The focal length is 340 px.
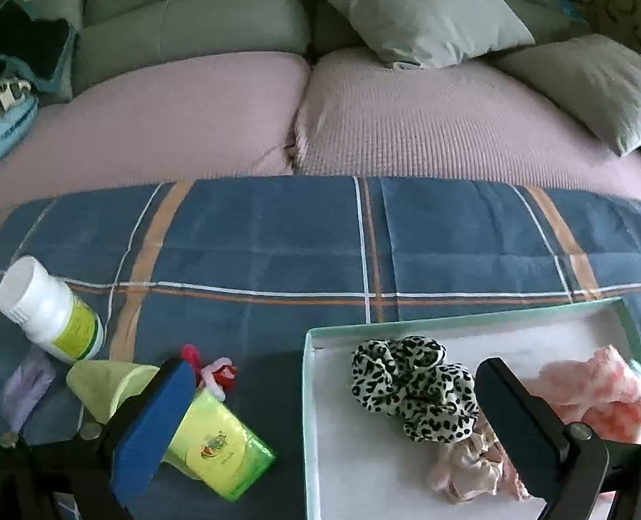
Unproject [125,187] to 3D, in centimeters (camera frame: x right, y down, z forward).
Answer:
(-26.0, -9.7, 38.1)

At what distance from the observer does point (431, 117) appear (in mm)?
441

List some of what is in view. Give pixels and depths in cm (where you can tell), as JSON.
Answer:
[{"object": "white bottle", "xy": [49, 310], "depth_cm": 18.5}, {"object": "pink-and-white fuzzy cloth", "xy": [601, 389], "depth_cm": 13.6}, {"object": "red-pink hair tie", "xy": [218, 373]}, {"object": "pale pink scrunchie", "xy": [470, 470], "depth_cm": 15.5}, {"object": "leopard-print scrunchie", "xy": [413, 384], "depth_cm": 19.2}, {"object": "blue plaid cloth", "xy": [247, 245], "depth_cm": 29.7}]

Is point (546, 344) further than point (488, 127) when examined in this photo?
No

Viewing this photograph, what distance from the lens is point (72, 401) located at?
20.5cm

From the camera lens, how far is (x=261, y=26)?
68.3cm

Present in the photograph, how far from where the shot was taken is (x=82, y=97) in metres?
0.65

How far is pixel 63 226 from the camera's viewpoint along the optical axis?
33.2cm

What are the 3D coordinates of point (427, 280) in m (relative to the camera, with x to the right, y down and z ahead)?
(0.089, 0.017, 0.266)

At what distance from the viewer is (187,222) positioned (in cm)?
31.7

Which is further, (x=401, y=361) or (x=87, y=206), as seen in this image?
(x=87, y=206)

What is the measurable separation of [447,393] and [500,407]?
0.325 feet

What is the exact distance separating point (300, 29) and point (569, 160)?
694 mm

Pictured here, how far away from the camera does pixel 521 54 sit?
21.34 inches

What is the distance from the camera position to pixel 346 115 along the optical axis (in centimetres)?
45.7

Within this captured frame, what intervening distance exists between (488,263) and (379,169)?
18.1 cm

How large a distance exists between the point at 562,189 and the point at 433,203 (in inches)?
8.50

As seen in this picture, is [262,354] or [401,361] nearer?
[401,361]
